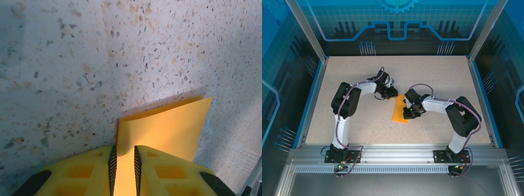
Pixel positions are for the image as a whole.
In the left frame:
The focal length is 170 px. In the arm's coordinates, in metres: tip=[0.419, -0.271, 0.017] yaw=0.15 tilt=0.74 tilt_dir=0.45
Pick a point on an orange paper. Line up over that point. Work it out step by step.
Orange paper: pixel (166, 131)
Where the gripper would land: (120, 150)
Error right in the picture: about 0.043 m
Error up in the picture: about -0.002 m
Picture right, in the arm's axes = (cos(yaw), sin(yaw)) = (cos(0.15), sin(0.15)) = (0.989, 0.149)
Picture up, in the arm's axes = (-sin(yaw), cos(yaw)) = (-0.149, 0.989)
Move = error right * picture right + error up * picture up = 0.043 * (0.989, 0.149) + (-0.002) * (-0.149, 0.989) = (0.043, 0.004) m
Goal = tip + move = (0.419, -0.271) + (0.043, 0.004) = (0.462, -0.267) m
Distance to move = sqrt(0.043^2 + 0.004^2) = 0.043 m
Already lined up (within 0.02 m)? 0.043 >= 0.02, so no
